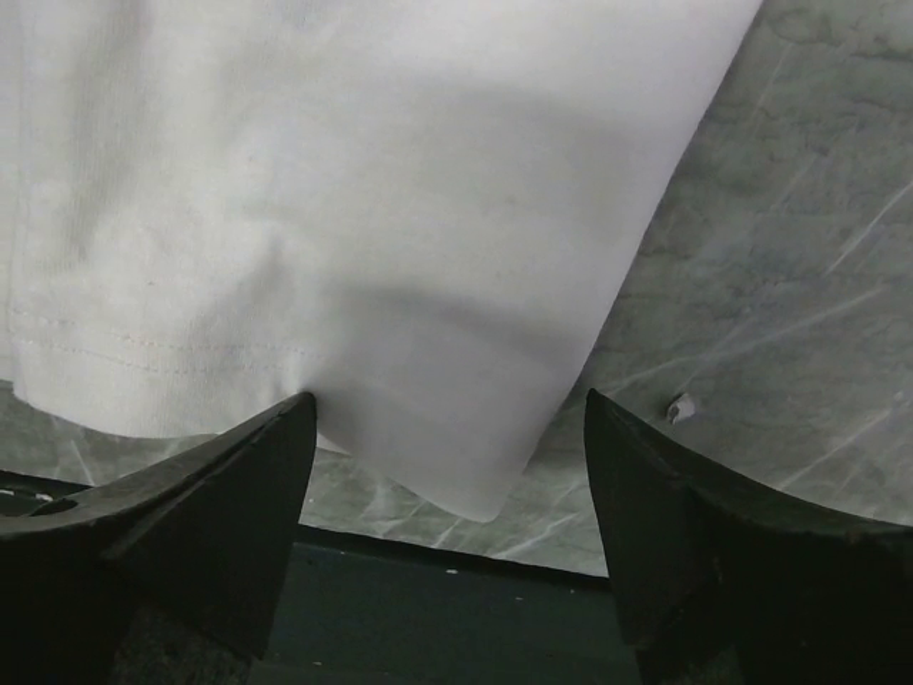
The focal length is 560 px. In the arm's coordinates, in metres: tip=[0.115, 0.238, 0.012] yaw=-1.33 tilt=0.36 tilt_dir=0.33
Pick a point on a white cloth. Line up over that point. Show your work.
White cloth: at (378, 206)
Spot straight below the gripper: (447, 408)
Offset right in the image: about -0.015 m
Offset up in the image: about 0.054 m
Image right, in the arm's axes = (cos(yaw), sin(yaw)) = (cos(-1.33), sin(-1.33)) = (0.238, -0.971)
Image up, in the arm's axes = (-sin(yaw), cos(yaw)) = (0.971, 0.238)
Move = offset right * image right + offset up * image up = -0.015 * (0.238, -0.971) + 0.054 * (0.971, 0.238) = (0.049, 0.027) m
New position = tip + move = (0.115, 0.238) + (0.049, 0.027) = (0.164, 0.265) m
Length of the move = sqrt(0.049^2 + 0.027^2) = 0.056 m
Already lined up (within 0.02 m)? 0.056 >= 0.02, so no
